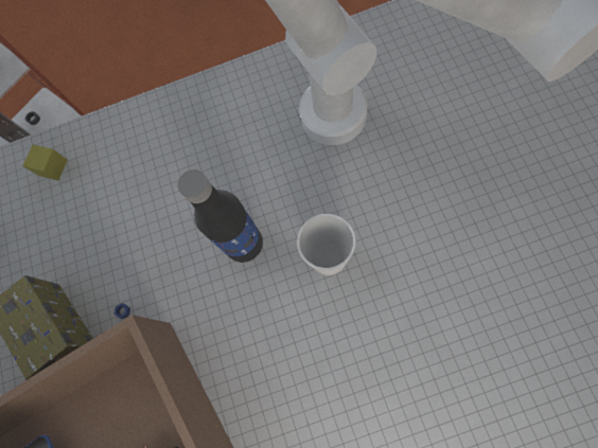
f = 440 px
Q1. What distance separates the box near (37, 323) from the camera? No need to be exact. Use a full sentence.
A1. The camera sees the box near (37, 323) at a depth of 57cm.

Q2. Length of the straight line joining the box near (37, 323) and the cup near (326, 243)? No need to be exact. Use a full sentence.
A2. The straight-line distance between the box near (37, 323) and the cup near (326, 243) is 40cm.

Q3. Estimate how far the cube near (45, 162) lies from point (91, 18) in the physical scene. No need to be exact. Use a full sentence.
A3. The 3D distance between point (91, 18) and the cube near (45, 162) comes to 142cm.

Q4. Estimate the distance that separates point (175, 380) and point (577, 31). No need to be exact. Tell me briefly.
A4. Straight-line distance, point (175, 380) to point (577, 31): 54cm.

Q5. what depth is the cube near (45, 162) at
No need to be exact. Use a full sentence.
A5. The camera sees the cube near (45, 162) at a depth of 68cm.

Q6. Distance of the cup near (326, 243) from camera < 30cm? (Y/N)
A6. N

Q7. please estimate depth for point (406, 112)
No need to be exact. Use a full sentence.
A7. Seen from the camera, point (406, 112) lies at a depth of 69cm.

